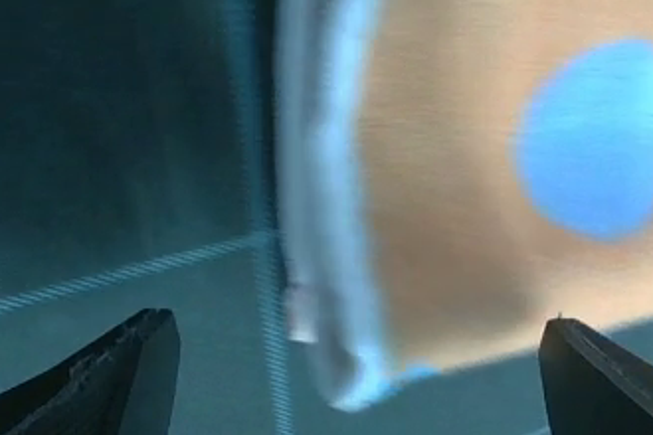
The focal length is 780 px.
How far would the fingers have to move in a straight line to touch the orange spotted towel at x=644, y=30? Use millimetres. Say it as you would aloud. eighty-two millimetres
